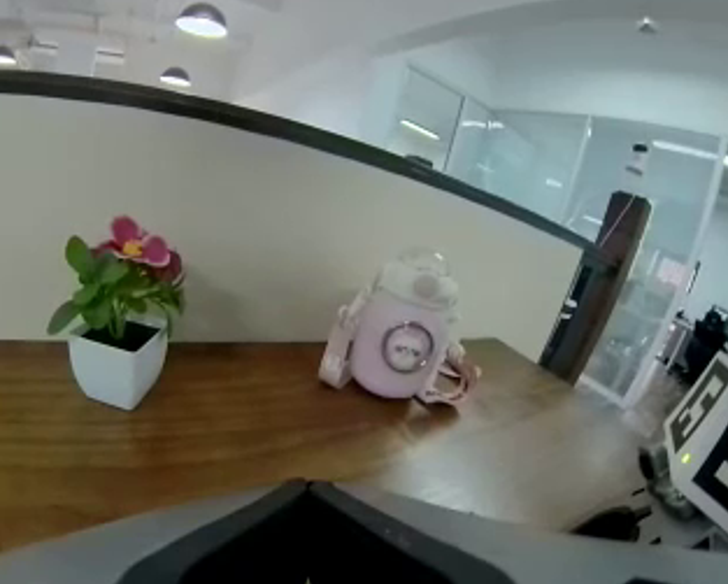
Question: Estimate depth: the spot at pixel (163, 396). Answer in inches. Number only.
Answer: 11.1

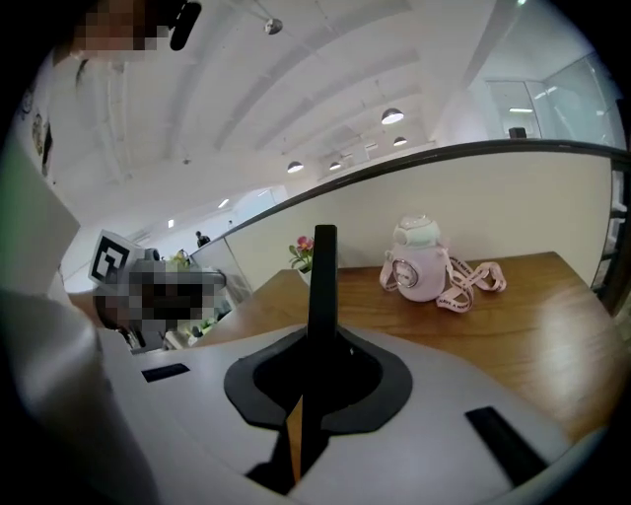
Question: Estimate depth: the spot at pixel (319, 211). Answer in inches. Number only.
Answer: 17.9

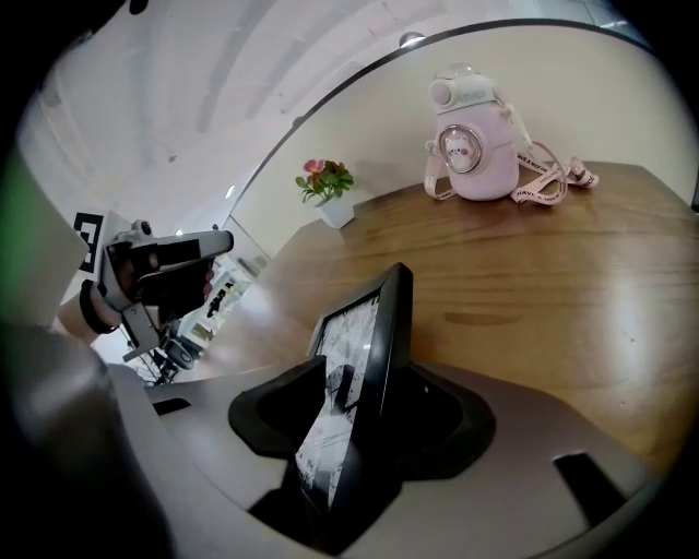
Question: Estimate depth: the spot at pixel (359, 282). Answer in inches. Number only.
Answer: 7.9

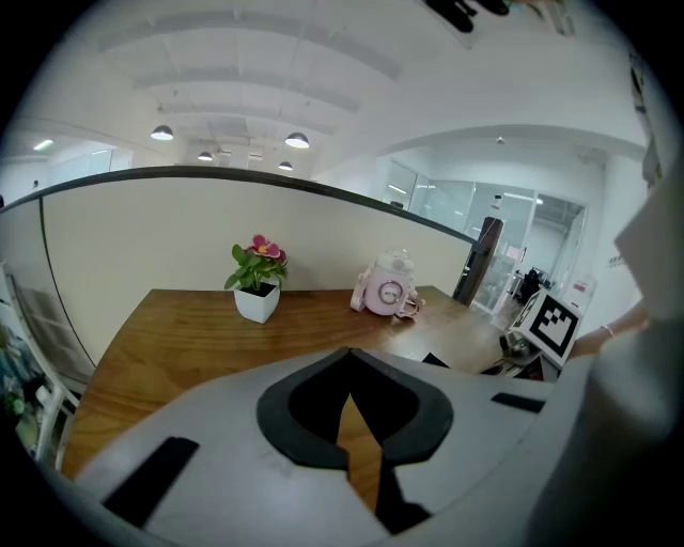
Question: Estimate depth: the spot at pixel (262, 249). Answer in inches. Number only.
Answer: 10.4

